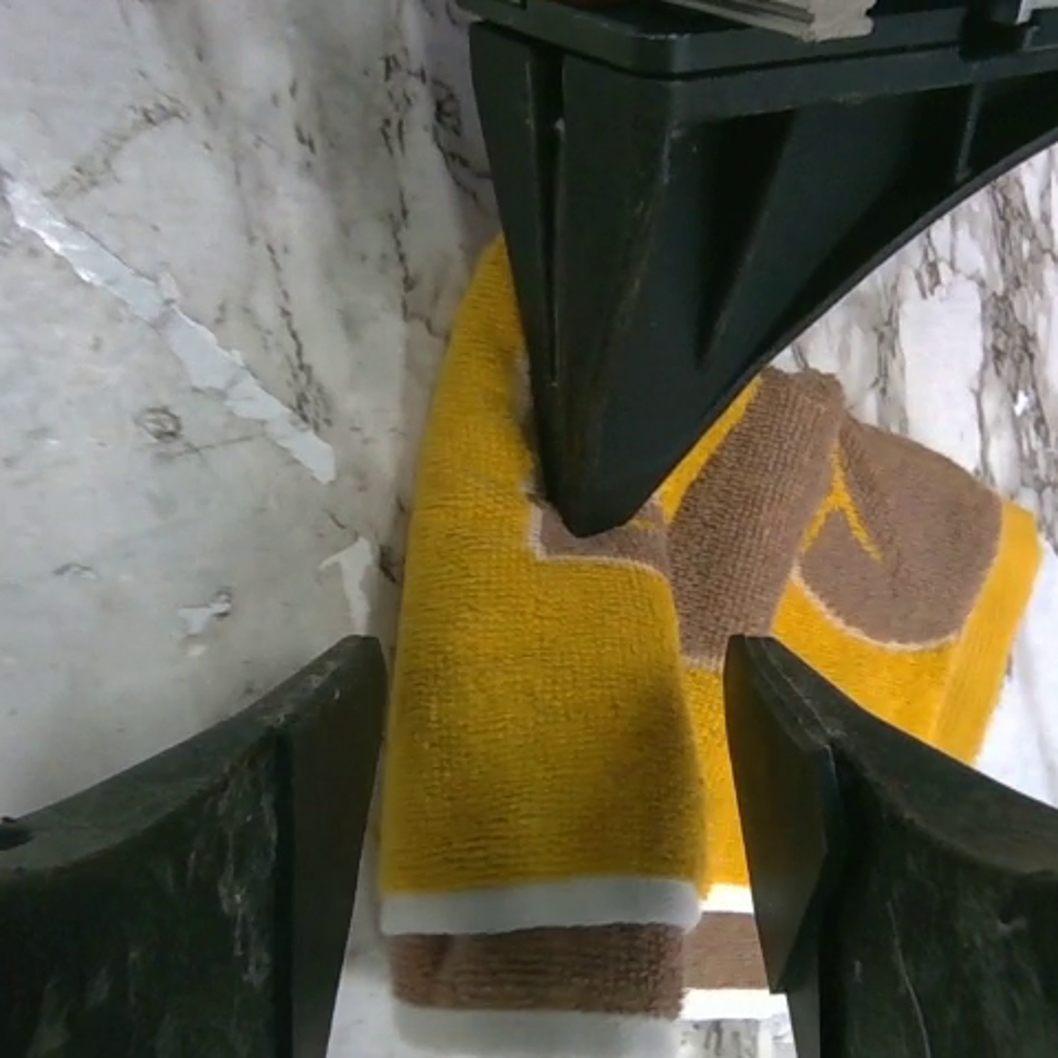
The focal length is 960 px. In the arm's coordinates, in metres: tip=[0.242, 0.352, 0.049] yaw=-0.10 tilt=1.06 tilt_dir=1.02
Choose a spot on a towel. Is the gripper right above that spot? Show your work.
Towel: at (816, 538)
Spot straight below the gripper: (543, 651)
Error right in the picture ≈ 0.088 m
Error up in the picture ≈ 0.019 m
Picture right, in the arm's axes = (cos(yaw), sin(yaw)) = (cos(-0.10), sin(-0.10)) = (0.995, -0.100)
Picture up, in the arm's axes = (-sin(yaw), cos(yaw)) = (0.100, 0.995)
Move = error right × picture right + error up × picture up = 0.088 × (0.995, -0.100) + 0.019 × (0.100, 0.995) = (0.089, 0.010) m
Goal = tip + move = (0.242, 0.352) + (0.089, 0.010) = (0.331, 0.362) m
Distance to move = √(0.089² + 0.010²) = 0.090 m
Lined up (within 0.02 m)? 0.090 ≥ 0.02, so no
